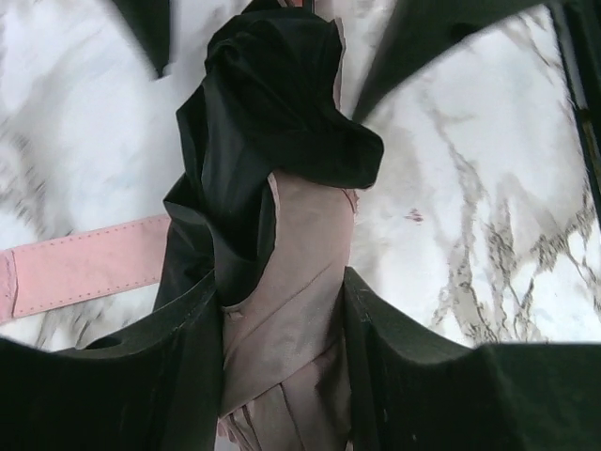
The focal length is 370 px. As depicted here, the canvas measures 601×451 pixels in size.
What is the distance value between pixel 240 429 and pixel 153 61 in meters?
0.140

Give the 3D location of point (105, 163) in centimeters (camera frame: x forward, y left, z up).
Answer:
(17.0, 9.2, 3.1)

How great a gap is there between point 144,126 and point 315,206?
0.110m

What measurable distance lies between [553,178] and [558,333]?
0.084 metres

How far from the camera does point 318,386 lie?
110 millimetres

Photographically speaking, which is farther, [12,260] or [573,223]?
[573,223]

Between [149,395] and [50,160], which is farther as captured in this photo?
[50,160]

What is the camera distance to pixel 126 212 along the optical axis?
0.545 ft

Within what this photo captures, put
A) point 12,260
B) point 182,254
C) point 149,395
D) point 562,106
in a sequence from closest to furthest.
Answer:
point 149,395 < point 182,254 < point 12,260 < point 562,106

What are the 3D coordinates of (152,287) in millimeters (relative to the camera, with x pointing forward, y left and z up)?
(161, 66, -25)

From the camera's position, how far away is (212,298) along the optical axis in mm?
108

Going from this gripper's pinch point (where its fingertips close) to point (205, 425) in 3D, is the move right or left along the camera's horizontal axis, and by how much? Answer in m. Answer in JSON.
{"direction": "left", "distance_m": 0.020}

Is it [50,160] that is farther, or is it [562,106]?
[562,106]

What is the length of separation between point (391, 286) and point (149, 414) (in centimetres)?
13.1

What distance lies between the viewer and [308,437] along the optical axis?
10.7 cm

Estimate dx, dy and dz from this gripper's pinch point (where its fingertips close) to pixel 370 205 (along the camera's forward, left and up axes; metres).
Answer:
(0.035, -0.040, 0.031)

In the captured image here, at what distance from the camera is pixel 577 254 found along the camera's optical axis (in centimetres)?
19.4

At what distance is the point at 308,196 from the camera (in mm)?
114

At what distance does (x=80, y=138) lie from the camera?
171 millimetres

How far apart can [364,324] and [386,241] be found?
0.319ft

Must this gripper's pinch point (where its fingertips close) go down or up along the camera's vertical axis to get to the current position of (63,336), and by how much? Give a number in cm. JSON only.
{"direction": "down", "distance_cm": 2.6}

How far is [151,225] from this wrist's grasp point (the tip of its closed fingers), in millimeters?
68

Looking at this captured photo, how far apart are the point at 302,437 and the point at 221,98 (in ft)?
0.345

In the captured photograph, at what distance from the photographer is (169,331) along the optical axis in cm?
8.3

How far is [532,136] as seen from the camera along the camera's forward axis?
20.8 cm

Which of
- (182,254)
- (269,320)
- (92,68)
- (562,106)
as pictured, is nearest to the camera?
(269,320)

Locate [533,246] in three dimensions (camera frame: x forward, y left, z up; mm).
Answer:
(192, -121, -9)
